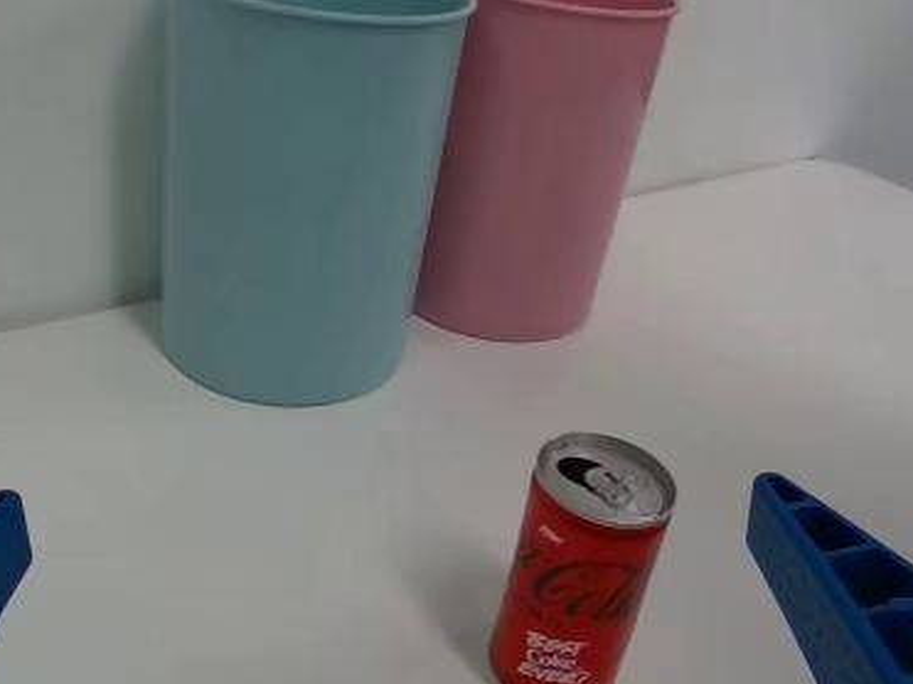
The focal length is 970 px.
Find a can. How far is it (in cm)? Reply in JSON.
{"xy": [582, 611], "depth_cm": 35.1}
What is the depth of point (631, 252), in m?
0.784
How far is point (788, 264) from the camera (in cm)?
79.9
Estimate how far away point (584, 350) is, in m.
0.634
